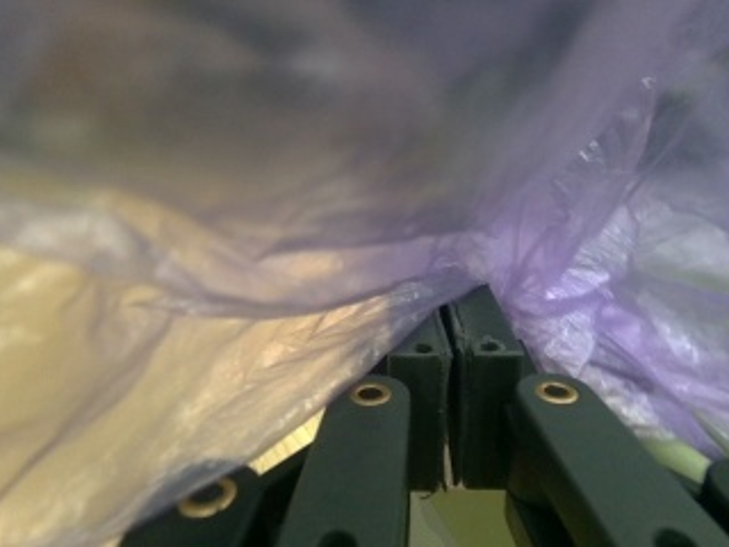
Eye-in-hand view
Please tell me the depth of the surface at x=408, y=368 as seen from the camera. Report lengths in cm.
Roughly 7.8 centimetres from the viewpoint.
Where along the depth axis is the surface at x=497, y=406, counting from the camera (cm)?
Depth: 7.7 centimetres.
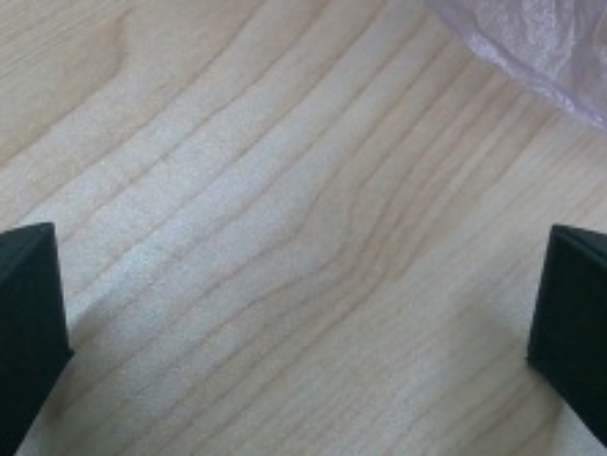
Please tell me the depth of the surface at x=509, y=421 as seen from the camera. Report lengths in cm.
Roughly 9.9 centimetres from the viewpoint.
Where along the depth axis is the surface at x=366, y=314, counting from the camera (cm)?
Depth: 10.6 centimetres.
